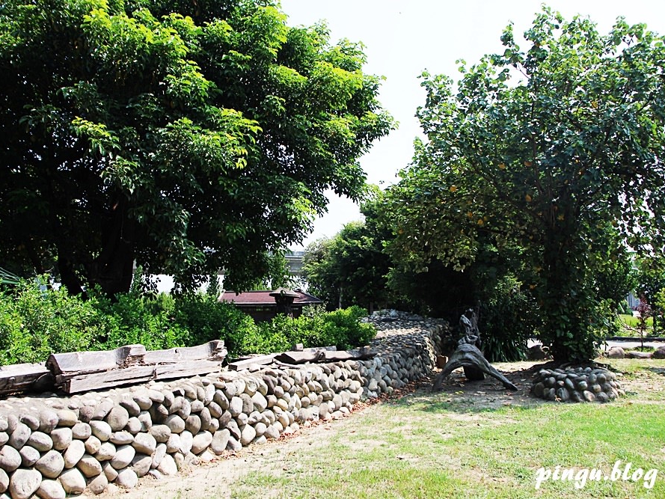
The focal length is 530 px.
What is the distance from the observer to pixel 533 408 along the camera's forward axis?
7.98 m

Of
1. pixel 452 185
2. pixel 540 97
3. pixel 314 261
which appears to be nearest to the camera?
pixel 540 97

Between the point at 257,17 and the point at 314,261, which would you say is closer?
the point at 257,17

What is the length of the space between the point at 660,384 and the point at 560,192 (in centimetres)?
410

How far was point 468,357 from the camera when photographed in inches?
404

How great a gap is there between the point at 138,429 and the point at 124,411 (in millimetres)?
244

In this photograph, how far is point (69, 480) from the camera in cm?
426

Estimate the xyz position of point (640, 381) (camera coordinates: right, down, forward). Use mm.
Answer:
(6082, 2601, 10662)

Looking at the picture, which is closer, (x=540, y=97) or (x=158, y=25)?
(x=158, y=25)

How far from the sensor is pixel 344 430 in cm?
691

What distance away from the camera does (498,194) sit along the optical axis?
37.3ft

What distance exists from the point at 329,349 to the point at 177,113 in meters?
4.43

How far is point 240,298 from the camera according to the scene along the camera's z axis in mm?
20511

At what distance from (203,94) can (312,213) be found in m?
2.48

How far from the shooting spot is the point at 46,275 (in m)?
6.51

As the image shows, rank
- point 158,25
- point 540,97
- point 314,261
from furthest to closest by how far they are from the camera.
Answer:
point 314,261 > point 540,97 > point 158,25

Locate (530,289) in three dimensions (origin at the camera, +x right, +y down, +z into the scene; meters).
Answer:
(4.22, 0.84, 11.44)

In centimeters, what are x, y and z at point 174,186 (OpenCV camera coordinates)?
(-263, -105, 880)

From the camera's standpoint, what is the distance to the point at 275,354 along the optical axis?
785 cm

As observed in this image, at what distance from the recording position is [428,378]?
12.1 m

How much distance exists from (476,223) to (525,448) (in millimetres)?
6836

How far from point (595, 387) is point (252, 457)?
590 centimetres

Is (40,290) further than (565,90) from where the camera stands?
No
